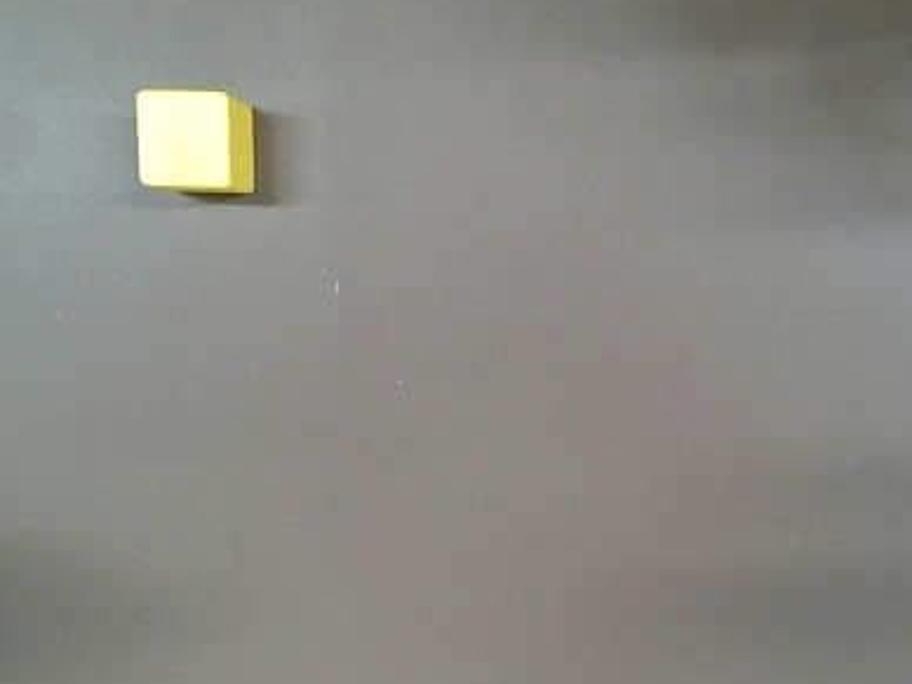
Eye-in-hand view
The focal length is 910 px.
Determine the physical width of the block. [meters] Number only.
0.063
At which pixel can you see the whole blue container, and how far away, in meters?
can't see any whole blue container
